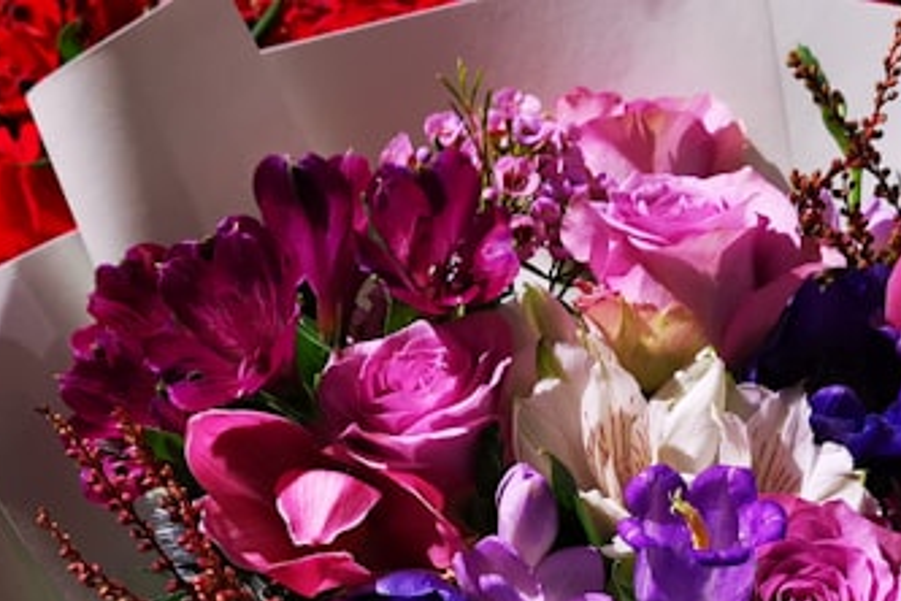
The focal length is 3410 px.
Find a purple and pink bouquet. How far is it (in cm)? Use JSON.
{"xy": [666, 507], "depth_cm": 77.5}
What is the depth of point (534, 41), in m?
0.933
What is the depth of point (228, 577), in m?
0.798
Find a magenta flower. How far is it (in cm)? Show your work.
Pixel: (309, 507)
Edge pixels: (188, 456), (450, 561)
Span in the image = √((450 - 188)² + (561 - 456)²) = 282 px
Physical span ≈ 6.7 cm
Distance = focal length · physical span / span in the image = 3410 · 6.7 / 282 = 81.0 cm
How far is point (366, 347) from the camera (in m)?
0.809
